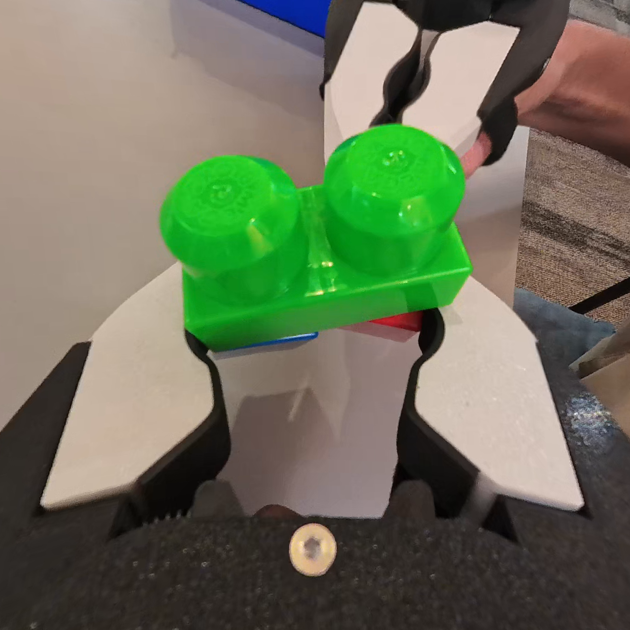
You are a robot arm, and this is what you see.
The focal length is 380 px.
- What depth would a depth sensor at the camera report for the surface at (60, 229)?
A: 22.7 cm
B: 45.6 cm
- A: 22.7 cm
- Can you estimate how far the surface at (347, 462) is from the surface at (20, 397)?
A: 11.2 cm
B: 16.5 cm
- B: 16.5 cm
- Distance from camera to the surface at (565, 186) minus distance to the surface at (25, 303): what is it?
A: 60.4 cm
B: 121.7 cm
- B: 121.7 cm
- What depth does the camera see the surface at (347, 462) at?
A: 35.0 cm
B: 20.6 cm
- B: 20.6 cm
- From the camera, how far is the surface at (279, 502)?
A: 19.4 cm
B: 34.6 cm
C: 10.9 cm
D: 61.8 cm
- A: 19.4 cm
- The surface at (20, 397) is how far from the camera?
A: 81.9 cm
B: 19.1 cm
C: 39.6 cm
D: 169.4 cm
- B: 19.1 cm
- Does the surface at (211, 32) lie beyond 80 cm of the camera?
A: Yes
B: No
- B: No
